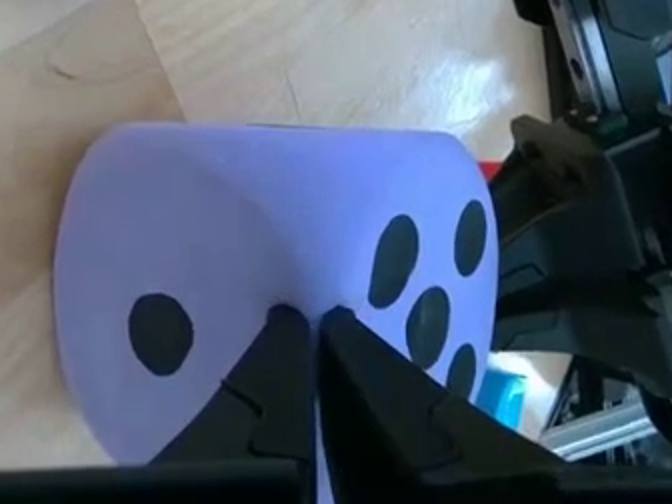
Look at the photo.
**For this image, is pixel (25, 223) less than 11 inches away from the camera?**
yes

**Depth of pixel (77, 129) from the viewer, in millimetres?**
146

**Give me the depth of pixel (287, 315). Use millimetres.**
101

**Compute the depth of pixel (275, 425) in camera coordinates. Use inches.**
2.6

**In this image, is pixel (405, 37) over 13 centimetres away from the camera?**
yes

